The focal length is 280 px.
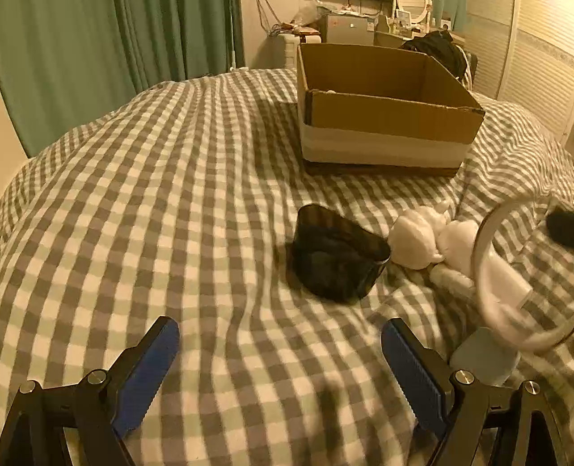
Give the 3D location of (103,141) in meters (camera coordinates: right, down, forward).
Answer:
(-0.162, -0.084, 0.197)

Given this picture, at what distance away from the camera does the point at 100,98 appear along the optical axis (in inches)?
43.40

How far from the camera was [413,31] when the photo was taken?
173.7 cm

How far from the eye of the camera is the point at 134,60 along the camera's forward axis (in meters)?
1.568

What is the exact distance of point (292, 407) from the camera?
0.366ft

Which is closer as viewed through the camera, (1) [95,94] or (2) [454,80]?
(2) [454,80]

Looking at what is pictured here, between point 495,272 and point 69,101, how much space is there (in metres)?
1.396

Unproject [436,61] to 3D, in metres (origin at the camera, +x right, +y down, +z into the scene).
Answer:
(0.237, -0.273, 0.325)

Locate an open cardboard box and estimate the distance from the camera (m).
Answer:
(384, 114), 0.252 m

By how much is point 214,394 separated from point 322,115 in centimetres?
25.6

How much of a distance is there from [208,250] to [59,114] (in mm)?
1130

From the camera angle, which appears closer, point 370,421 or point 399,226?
point 370,421

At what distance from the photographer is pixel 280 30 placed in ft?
5.458

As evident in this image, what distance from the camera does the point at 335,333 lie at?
160mm

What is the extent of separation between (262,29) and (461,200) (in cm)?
220.1

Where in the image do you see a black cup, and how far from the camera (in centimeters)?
(337, 259), 18.5 centimeters

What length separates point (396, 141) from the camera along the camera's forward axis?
11.01 inches

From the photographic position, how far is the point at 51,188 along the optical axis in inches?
5.64

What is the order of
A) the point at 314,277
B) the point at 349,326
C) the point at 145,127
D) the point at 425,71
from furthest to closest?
the point at 425,71 > the point at 145,127 > the point at 314,277 > the point at 349,326
